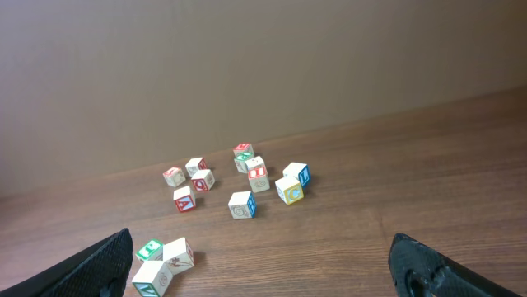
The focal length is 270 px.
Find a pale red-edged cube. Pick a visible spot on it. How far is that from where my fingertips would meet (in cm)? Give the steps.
Where the fingertips would meet: at (260, 246), depth ≈ 9.5 cm
Pale red-edged cube: at (202, 180), depth ≈ 50.1 cm
Ahead = object depth − fingertip depth = 50.1 − 9.5 = 40.6 cm
Right of the fingertips ≈ -11.0 cm
Down from the fingertips ≈ 2.6 cm
Distance = √(ahead² + right² + down²) = √(40.6² + (-11.0)² + 2.6²) = 42.1 cm
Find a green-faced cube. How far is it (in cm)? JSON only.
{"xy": [151, 252], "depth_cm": 34.9}
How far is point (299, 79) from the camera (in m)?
0.574
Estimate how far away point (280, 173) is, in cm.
49.3
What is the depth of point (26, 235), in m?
0.548
